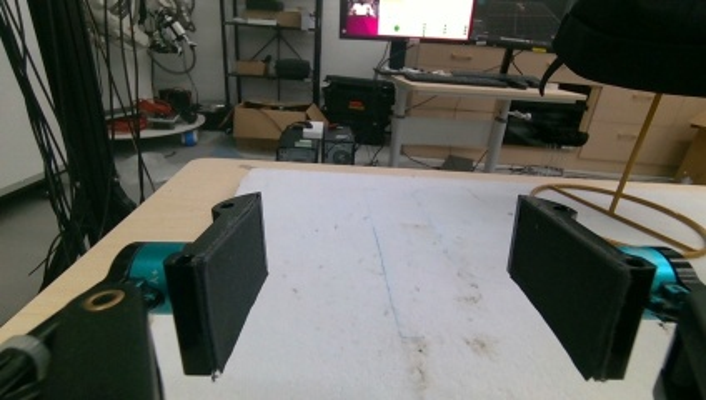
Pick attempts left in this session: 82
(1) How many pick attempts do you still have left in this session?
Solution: 82 pick attempts
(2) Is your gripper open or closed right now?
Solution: My gripper is open, with a wide gap between its two fingers.
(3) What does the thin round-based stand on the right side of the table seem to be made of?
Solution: It seems to be made of gold-coloured metal wire.
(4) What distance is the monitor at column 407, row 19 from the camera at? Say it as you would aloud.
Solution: sixty-four inches
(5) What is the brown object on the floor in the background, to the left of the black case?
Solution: An open cardboard box
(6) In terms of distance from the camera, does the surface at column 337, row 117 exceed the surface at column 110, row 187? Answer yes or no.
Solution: yes
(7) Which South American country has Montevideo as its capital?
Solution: Uruguay
